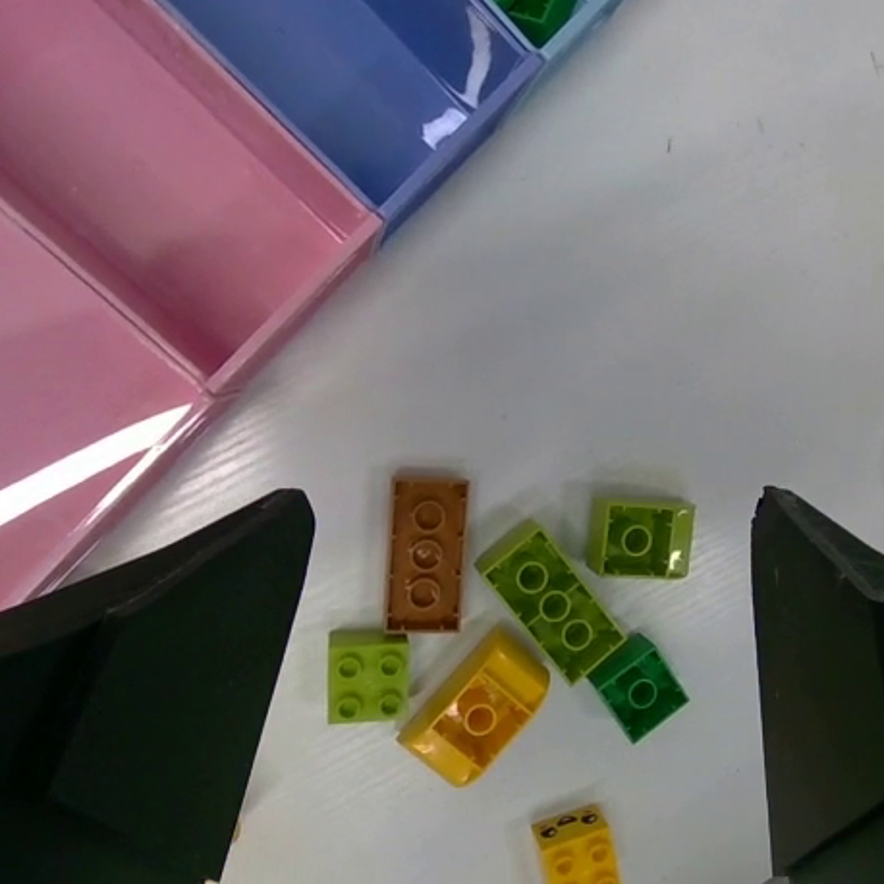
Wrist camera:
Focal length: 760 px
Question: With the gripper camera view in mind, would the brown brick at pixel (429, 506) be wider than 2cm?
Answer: Yes

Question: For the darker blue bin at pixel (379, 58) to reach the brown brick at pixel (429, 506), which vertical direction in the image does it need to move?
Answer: Down

